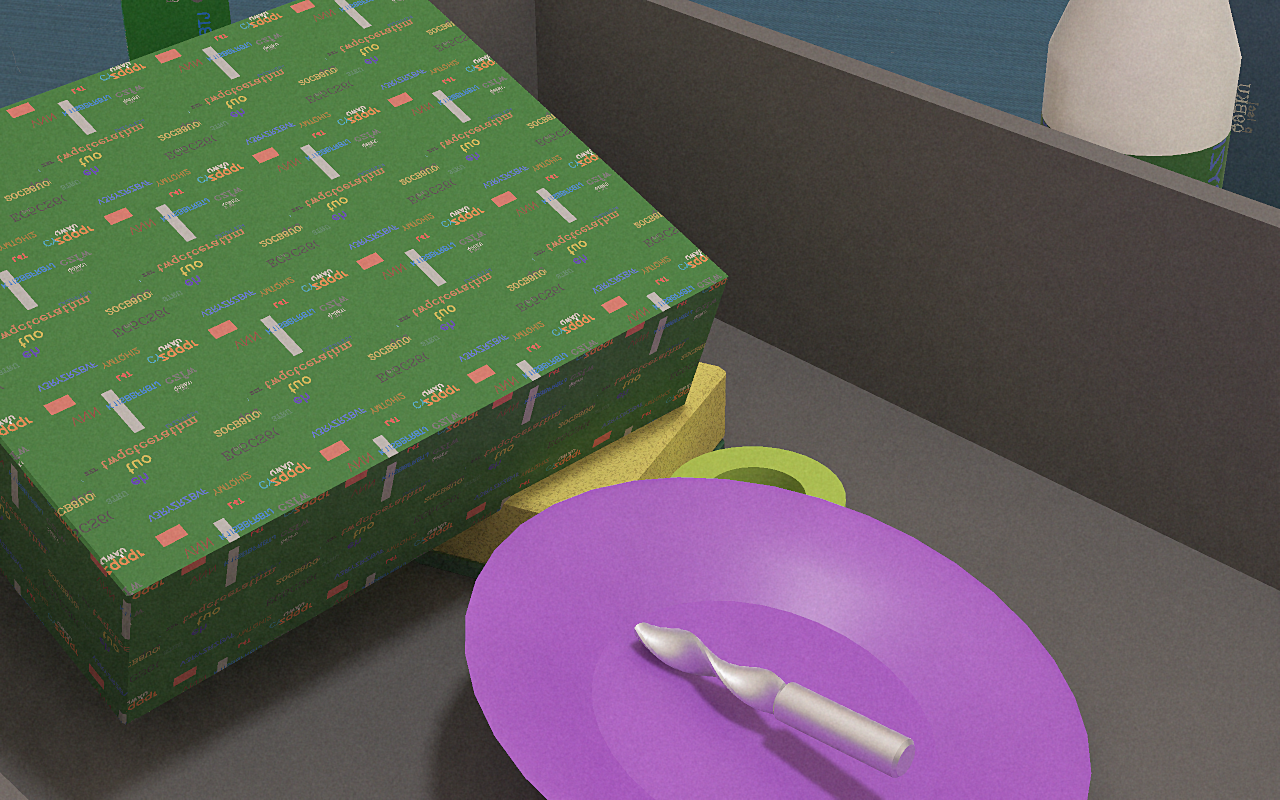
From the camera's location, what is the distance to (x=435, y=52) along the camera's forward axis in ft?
2.18

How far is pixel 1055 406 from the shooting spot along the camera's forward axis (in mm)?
678

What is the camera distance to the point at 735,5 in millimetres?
1182

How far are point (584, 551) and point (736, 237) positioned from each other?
211 millimetres

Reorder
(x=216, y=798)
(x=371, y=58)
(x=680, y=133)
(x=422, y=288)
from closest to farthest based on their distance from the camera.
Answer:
(x=216, y=798) → (x=422, y=288) → (x=371, y=58) → (x=680, y=133)

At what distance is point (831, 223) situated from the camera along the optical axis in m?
0.72

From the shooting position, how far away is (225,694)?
59.7 cm

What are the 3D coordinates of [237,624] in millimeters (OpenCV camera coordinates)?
(-108, 60, 557)

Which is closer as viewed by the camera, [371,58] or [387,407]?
[387,407]

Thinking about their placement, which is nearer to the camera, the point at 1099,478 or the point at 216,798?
the point at 216,798

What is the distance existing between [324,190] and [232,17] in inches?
27.51

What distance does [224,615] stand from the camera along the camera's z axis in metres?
0.55

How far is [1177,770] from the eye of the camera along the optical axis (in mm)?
567

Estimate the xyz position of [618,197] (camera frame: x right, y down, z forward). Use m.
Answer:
(-0.007, -0.062, 0.638)

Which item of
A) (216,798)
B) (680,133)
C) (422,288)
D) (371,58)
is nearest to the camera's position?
(216,798)

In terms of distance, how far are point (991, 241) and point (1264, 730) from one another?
18.1 centimetres

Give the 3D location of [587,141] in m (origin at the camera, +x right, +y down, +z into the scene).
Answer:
(-0.020, -0.101, 0.807)

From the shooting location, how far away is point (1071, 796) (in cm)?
54.0

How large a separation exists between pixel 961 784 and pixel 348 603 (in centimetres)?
19.7

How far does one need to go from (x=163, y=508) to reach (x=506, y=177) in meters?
0.16

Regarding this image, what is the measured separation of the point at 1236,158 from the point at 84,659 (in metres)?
0.44

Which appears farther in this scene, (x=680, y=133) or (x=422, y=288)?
(x=680, y=133)

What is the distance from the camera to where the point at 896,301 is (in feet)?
2.34
